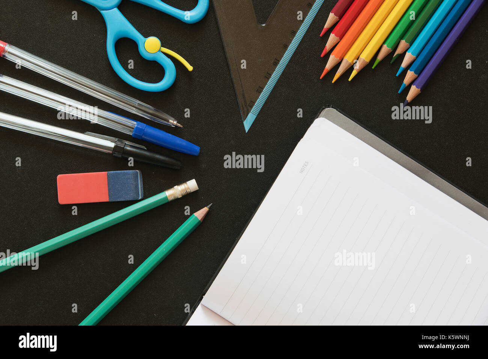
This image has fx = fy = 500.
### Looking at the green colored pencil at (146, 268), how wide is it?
0.007 meters

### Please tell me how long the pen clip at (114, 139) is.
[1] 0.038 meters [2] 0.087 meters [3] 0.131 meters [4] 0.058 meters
1

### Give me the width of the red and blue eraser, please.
0.018 meters

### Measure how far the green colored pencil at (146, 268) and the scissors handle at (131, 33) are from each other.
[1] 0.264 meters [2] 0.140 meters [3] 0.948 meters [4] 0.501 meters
2

